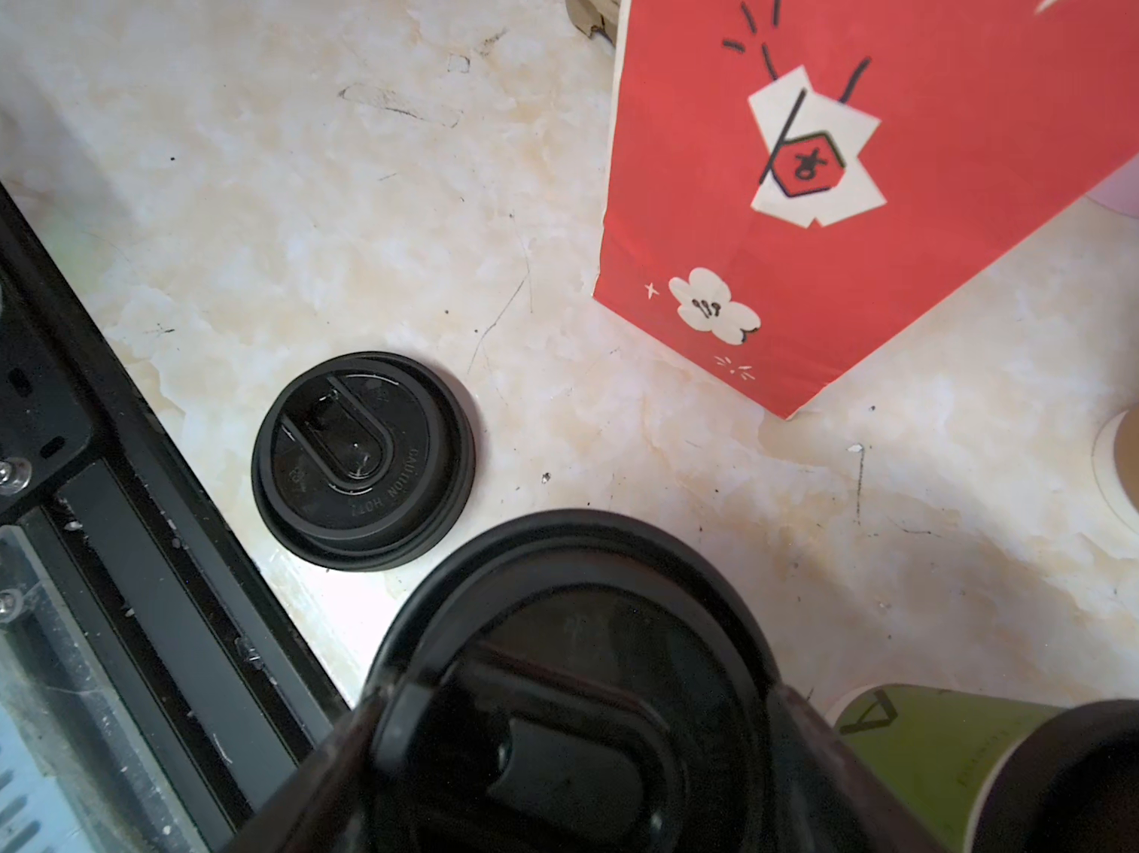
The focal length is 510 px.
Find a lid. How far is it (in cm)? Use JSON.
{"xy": [366, 437], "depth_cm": 20.8}
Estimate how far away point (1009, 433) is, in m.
0.239
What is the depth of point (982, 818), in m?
0.112
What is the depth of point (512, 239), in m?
0.261
